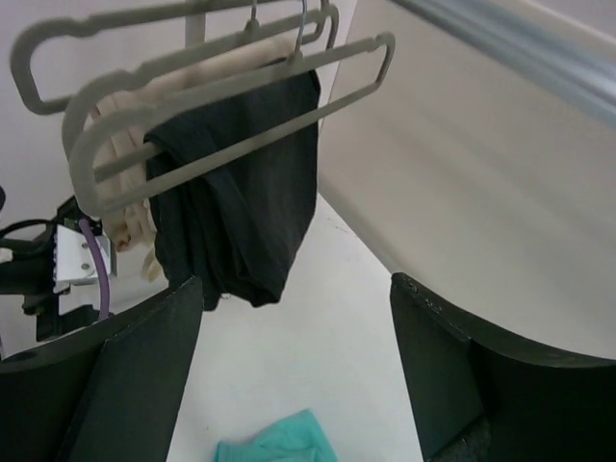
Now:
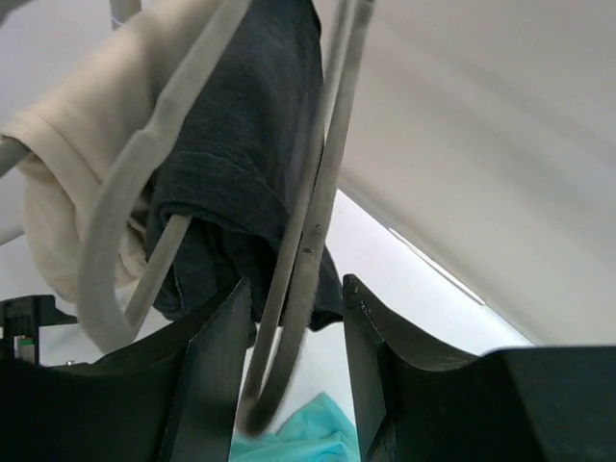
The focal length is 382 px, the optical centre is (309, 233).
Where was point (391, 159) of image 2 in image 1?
[410, 223]
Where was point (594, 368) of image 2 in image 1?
on the gripper
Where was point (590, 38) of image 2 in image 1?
[564, 130]
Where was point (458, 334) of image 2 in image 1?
hidden
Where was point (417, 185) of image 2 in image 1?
[430, 249]
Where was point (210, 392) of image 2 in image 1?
on the gripper
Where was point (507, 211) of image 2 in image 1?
[506, 280]
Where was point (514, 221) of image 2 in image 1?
[513, 291]
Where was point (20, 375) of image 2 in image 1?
on the gripper
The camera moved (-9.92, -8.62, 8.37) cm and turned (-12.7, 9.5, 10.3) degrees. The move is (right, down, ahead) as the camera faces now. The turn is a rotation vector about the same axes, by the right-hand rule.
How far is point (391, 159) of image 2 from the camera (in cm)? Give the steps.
Same point in image 1: (410, 223)
Lens distortion: small
Without the rotation = (410, 223) rotated by (12.7, -9.5, -10.3) degrees = (336, 126)
Parallax in x = 336 - 391 = -55 px
Pixels from centre = 336 - 309 = 27 px
Depth = (focal length · move right - pixels from centre · move ahead) / parallax = (382 · (-9.92) - 27 · 8.37) / (-55) = (-3789.44 - 225.99) / (-55) = -4015.43 / (-55) = 73.0 cm
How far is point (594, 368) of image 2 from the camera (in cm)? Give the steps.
Same point in image 1: it moves with the camera, so can't triangulate
Estimated depth ≈ 3.3 cm
